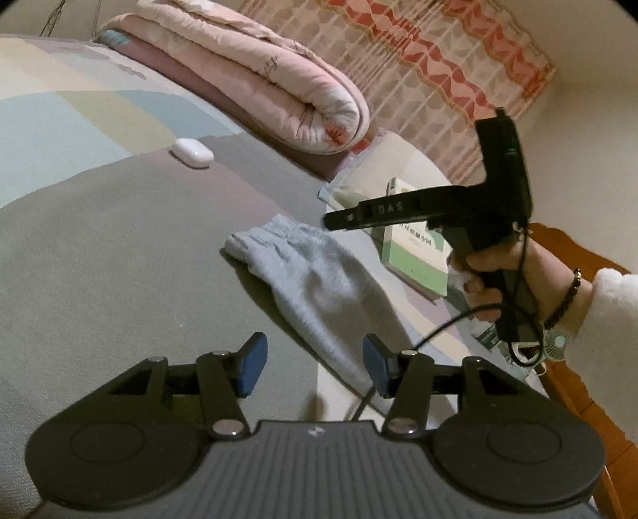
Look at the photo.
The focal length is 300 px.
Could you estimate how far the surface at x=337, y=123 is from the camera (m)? 0.639 metres
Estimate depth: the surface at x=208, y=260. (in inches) 8.5 inches
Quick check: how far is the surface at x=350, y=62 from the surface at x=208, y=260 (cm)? 224.5 centimetres
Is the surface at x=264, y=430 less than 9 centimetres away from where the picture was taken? yep
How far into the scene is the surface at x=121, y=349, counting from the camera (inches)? 4.7 inches
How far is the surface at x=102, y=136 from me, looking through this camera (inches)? 9.1 inches
